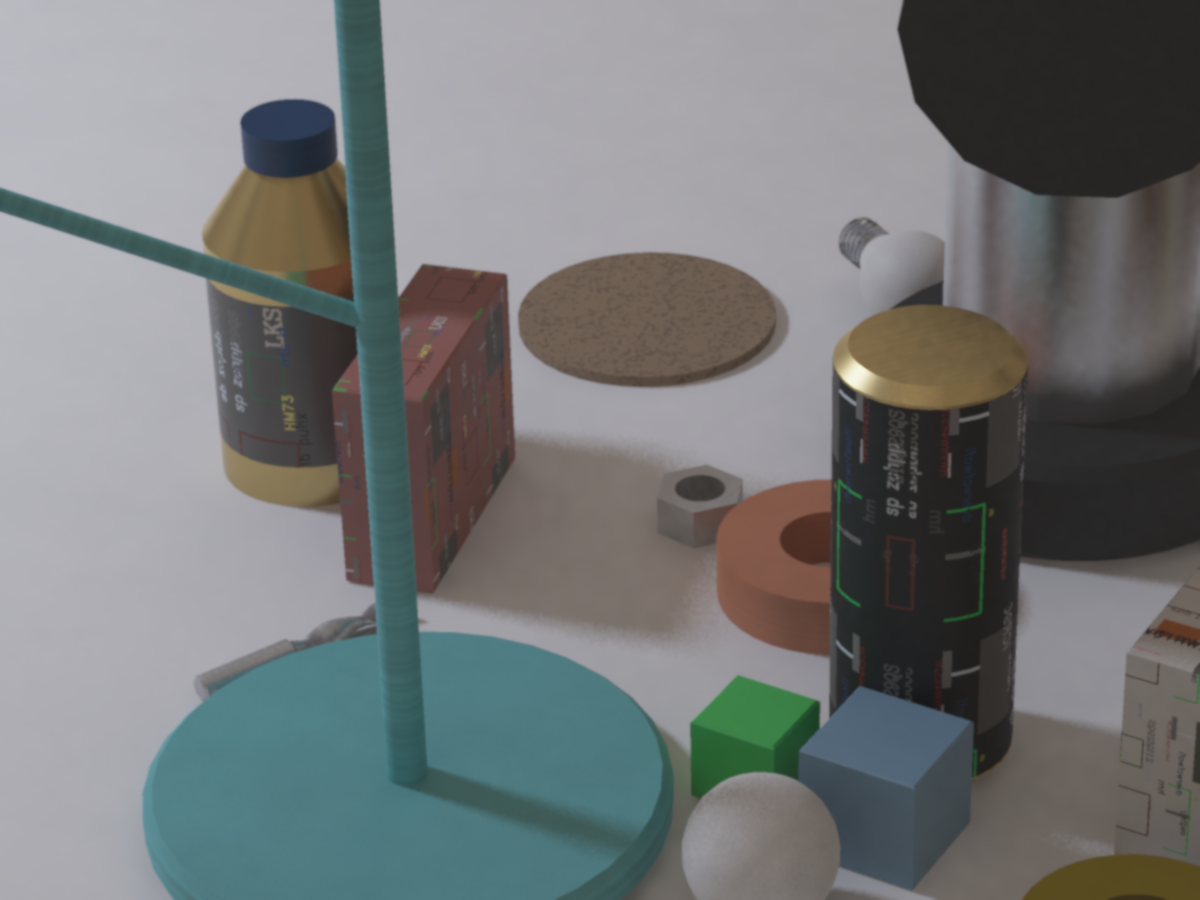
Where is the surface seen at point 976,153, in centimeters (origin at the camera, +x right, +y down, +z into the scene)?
(11.2, -8.8, 106.7)

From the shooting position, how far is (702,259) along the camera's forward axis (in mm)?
1296

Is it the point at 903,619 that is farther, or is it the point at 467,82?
the point at 467,82

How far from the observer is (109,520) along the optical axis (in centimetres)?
116.1

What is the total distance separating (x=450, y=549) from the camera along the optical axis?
1.129 metres

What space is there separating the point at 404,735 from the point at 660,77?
500 millimetres

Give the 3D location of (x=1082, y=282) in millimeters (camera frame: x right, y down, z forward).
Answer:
(149, -52, 1104)

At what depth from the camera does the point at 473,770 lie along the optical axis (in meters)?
1.015

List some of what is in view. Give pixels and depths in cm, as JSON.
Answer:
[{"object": "bulb", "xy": [891, 261], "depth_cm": 123.3}, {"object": "can", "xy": [929, 516], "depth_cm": 97.2}]

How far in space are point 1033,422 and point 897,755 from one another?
0.186m

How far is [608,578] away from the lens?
1.124m

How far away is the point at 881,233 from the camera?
1.263m

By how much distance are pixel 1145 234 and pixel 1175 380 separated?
6.0 cm

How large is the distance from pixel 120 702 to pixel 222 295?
0.142m

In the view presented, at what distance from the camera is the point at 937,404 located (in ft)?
3.130

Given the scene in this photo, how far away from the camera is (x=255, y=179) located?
112.6cm

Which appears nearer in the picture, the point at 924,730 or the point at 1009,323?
the point at 924,730

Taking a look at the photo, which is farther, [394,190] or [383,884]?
[394,190]
